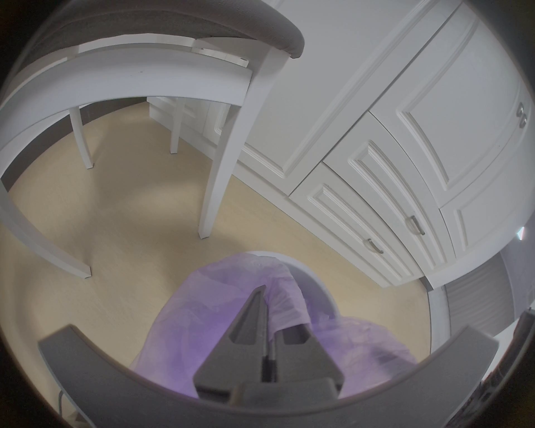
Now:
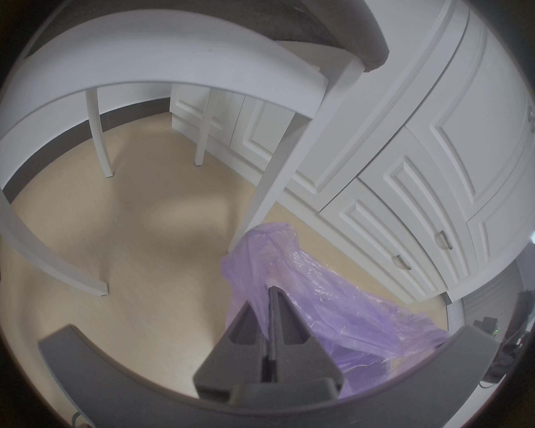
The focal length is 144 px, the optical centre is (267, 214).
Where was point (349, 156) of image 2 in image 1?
[314, 140]
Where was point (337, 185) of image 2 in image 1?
[303, 169]
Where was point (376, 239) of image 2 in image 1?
[345, 222]
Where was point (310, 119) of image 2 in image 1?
[239, 107]
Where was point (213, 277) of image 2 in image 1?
[184, 257]
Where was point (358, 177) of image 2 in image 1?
[323, 162]
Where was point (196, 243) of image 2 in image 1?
[169, 227]
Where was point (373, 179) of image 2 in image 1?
[338, 163]
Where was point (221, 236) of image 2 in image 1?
[193, 219]
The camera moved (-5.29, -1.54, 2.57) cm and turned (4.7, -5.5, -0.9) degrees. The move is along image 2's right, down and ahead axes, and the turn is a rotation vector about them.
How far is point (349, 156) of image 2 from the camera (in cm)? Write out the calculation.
Same point in image 1: (314, 140)
Lens distortion: too large to triangulate
Estimated depth ≈ 33.6 cm
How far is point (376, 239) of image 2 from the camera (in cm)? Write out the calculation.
Same point in image 1: (345, 222)
Lens distortion: too large to triangulate
Estimated depth ≈ 43.5 cm
